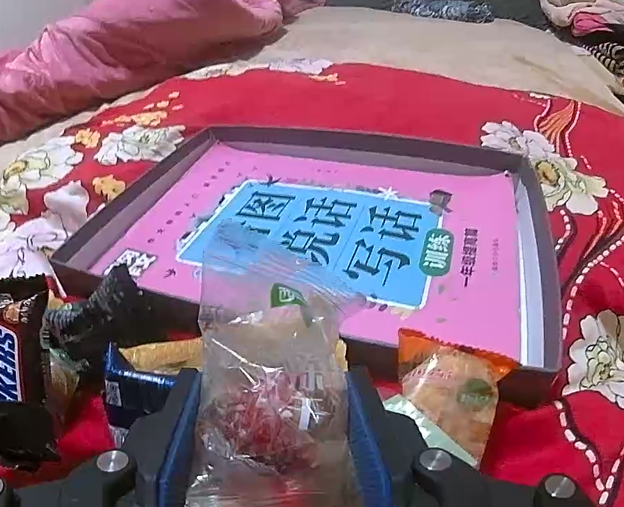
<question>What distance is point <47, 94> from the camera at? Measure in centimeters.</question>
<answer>Roughly 63.4 cm.</answer>
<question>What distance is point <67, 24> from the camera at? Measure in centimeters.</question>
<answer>Roughly 65.8 cm.</answer>
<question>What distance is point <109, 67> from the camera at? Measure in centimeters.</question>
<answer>Roughly 70.8 cm.</answer>
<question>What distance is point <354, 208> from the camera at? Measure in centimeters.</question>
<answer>Roughly 32.1 cm.</answer>
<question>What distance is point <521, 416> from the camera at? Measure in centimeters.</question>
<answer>Roughly 16.3 cm.</answer>
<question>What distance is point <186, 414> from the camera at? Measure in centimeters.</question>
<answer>Roughly 9.5 cm.</answer>
